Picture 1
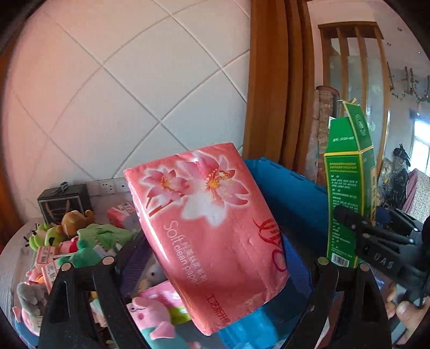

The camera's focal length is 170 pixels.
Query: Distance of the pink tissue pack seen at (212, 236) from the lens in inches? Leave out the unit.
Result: 3.6
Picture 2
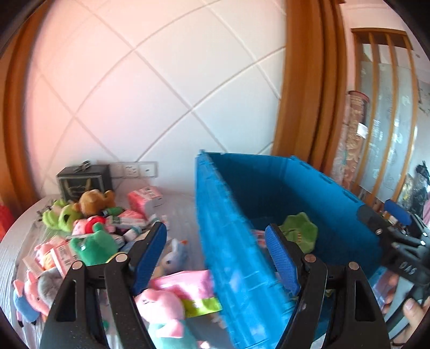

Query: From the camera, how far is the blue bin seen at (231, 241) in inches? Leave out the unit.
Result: 8.4
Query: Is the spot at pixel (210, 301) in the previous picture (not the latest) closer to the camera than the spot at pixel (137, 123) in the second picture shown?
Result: yep
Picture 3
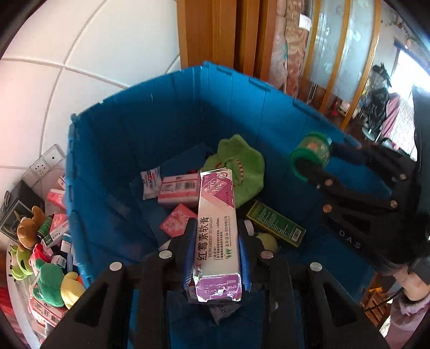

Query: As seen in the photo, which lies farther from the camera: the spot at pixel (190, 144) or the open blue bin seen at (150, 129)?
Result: spot at pixel (190, 144)
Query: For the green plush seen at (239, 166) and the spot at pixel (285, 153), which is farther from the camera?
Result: green plush seen at (239, 166)
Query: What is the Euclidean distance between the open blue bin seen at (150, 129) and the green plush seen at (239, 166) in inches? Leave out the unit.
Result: 10.8
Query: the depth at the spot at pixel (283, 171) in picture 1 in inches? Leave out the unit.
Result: 22.2
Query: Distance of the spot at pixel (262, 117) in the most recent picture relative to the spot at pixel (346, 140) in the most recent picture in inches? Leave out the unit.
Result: 7.4
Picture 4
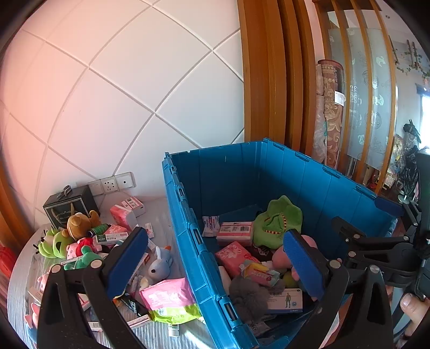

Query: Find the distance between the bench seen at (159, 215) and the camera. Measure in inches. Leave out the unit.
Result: 27.4
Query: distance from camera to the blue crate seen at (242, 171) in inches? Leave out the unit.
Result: 25.6
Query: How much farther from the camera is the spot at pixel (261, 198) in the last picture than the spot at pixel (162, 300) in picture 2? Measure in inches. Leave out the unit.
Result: 17.0
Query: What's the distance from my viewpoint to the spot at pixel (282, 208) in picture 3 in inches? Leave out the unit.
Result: 16.3
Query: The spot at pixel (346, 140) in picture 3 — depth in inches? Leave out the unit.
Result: 8.0
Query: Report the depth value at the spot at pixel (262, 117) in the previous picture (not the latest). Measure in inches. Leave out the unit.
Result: 13.1
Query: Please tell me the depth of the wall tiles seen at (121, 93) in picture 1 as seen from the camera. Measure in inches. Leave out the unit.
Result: 22.1
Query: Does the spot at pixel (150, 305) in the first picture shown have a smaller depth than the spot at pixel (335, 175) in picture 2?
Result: yep
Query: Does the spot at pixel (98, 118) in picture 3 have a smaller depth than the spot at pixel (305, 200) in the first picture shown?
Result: yep
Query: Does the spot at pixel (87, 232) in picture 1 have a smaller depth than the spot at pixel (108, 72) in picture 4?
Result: yep
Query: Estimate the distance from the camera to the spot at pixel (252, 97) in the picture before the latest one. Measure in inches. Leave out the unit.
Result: 12.8
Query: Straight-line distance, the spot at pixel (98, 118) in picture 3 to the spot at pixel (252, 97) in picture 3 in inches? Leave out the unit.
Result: 14.5
